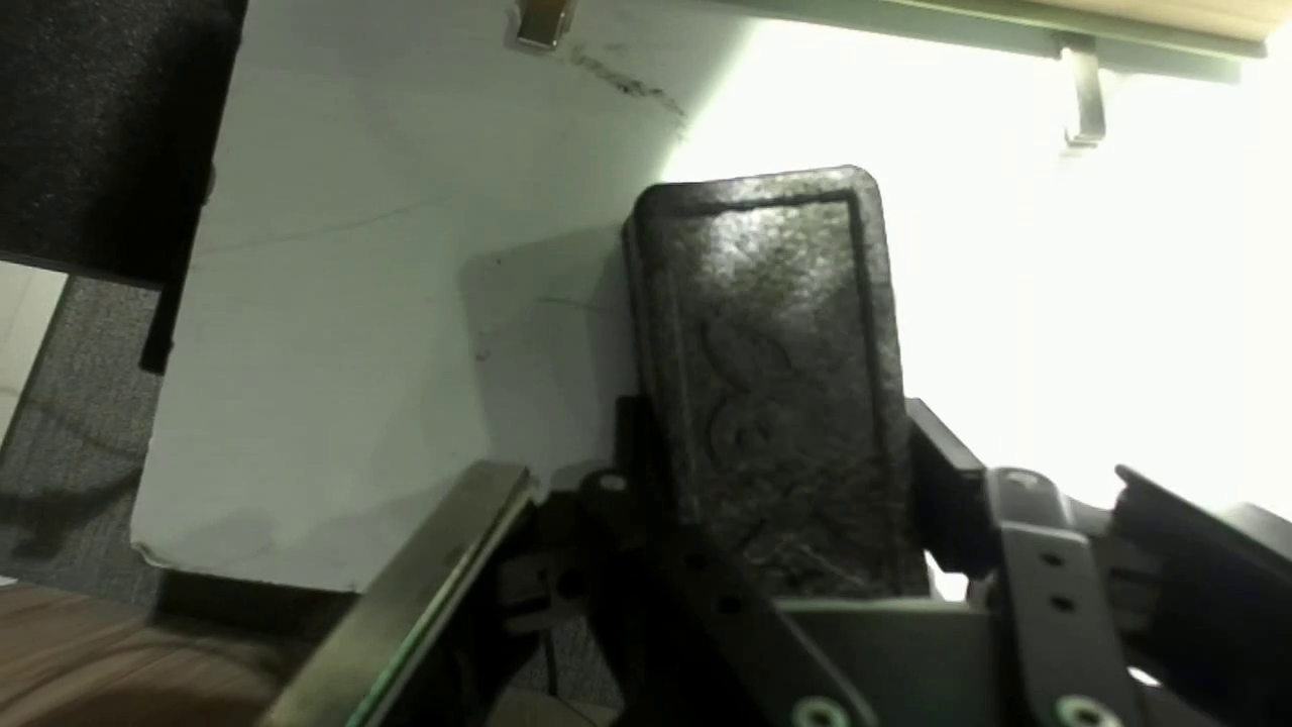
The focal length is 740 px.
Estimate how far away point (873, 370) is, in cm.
14.8
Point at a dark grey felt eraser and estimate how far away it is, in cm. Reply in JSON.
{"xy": [769, 359], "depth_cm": 14.7}
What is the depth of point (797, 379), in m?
0.147
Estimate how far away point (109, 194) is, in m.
0.226
